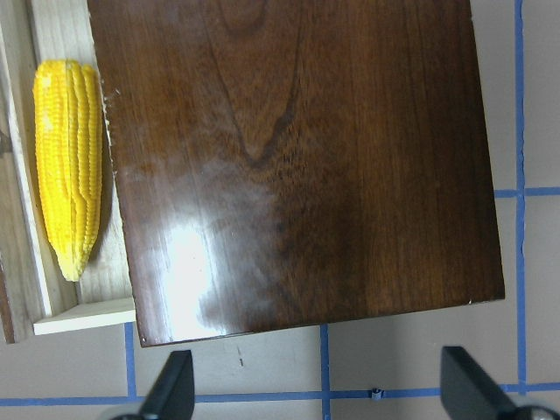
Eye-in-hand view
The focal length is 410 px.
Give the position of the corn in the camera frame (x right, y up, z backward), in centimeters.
-17.6, 10.2, -33.2
